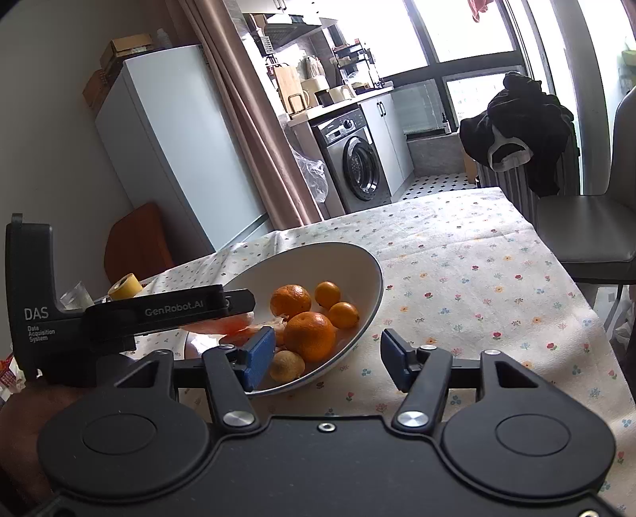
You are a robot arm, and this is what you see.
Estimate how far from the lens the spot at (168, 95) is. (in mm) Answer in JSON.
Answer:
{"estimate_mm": 865}
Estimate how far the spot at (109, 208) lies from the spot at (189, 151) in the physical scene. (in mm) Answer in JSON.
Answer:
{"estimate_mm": 590}
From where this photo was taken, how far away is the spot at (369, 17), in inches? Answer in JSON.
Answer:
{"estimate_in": 78.9}
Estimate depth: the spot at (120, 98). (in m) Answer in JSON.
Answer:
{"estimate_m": 0.807}
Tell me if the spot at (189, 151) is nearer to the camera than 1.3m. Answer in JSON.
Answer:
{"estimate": true}
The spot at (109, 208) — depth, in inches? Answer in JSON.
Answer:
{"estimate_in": 44.8}
